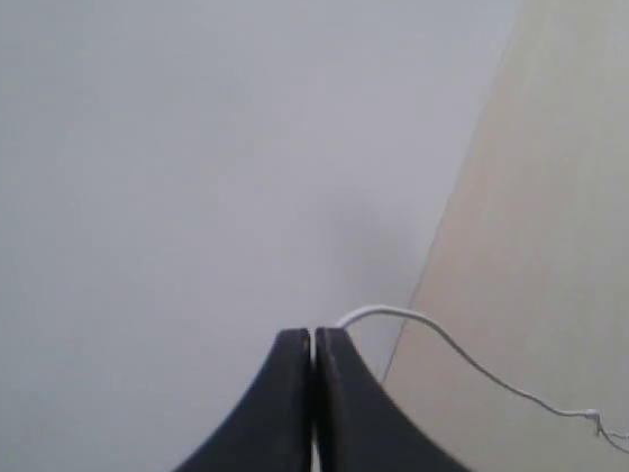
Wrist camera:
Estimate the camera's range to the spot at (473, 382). 24.2 inches.
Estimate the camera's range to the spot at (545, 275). 24.8 inches.
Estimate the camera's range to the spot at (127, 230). 16.9 inches.
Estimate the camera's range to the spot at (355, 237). 24.8 inches.
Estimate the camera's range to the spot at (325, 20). 22.7 inches.
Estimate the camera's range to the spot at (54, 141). 15.2 inches.
